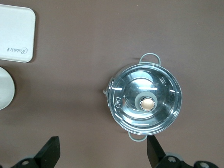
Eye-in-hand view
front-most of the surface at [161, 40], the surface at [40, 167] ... The surface at [40, 167].
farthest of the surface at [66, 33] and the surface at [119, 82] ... The surface at [66, 33].
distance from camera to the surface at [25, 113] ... 66cm.
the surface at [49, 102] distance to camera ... 65cm.
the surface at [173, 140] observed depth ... 64cm.
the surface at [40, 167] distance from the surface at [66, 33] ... 58cm.
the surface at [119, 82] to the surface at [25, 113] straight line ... 46cm.
